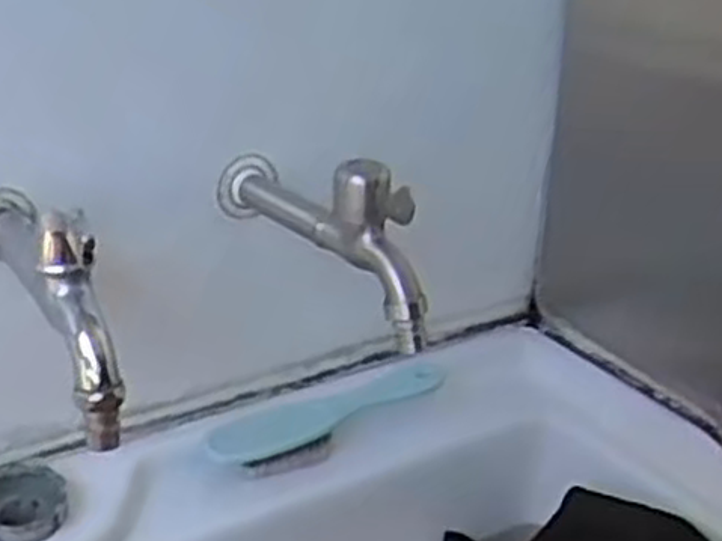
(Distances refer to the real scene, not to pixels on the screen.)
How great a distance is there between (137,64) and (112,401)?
29.1 cm

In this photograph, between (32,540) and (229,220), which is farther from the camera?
(229,220)

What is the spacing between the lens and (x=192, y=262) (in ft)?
2.264

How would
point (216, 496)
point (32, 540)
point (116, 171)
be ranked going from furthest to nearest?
point (116, 171) > point (216, 496) > point (32, 540)

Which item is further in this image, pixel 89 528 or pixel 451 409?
pixel 451 409

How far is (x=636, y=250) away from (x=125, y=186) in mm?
414

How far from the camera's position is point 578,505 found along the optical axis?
72.9cm

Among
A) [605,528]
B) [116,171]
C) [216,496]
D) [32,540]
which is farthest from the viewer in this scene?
[116,171]

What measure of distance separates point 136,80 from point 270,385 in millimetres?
221

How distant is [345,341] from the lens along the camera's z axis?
29.34 inches

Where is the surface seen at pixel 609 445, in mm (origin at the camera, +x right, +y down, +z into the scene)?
(167, 117, 741)

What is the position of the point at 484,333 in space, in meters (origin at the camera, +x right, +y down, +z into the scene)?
(0.091, 0.047, 0.807)

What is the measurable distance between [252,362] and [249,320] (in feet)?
0.096

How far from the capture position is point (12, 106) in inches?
30.19

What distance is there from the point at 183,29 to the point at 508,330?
0.333 metres

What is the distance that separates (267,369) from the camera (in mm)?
730

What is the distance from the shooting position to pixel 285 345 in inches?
28.80

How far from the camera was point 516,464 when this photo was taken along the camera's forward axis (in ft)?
2.423

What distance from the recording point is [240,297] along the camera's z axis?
70.7cm

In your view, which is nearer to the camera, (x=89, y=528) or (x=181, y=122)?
(x=89, y=528)

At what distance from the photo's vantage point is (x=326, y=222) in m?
0.588

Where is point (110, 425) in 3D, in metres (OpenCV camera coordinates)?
(-0.110, 0.068, 0.482)

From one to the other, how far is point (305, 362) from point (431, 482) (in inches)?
4.54
